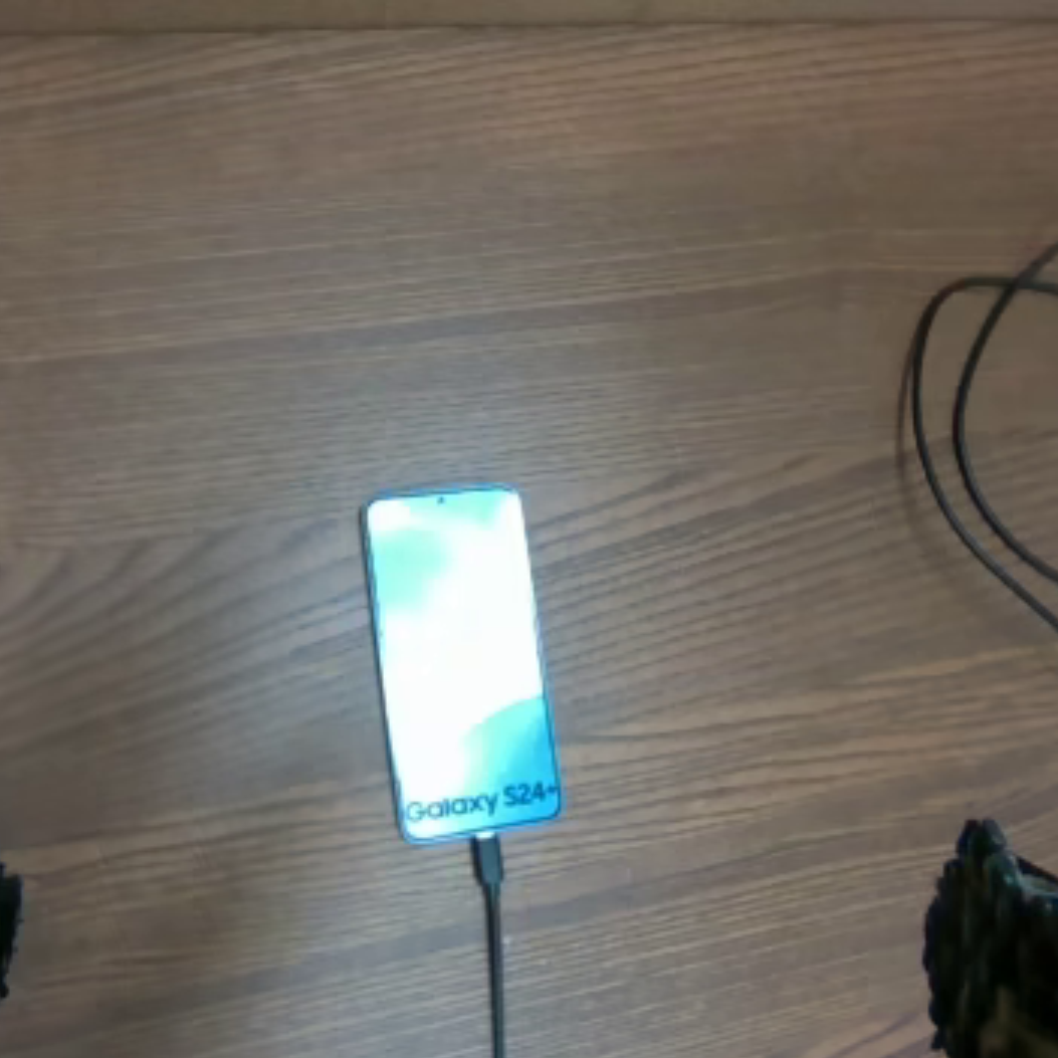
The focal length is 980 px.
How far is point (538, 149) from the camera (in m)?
0.52
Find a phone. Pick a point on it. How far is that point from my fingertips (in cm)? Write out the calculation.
Where the fingertips would meet: at (475, 891), depth: about 9.5 cm
Phone: at (453, 586), depth: about 45.9 cm
Forward = object depth - fingertip depth = 45.9 - 9.5 = 36.4 cm
Right of the fingertips: about -1.4 cm
Down from the fingertips: about -1.4 cm
Straight-line distance = sqrt(forward^2 + right^2 + down^2) = sqrt(36.4^2 + (-1.4)^2 + (-1.4)^2) = 36.5 cm
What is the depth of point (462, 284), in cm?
49.6
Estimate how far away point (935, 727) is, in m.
0.51
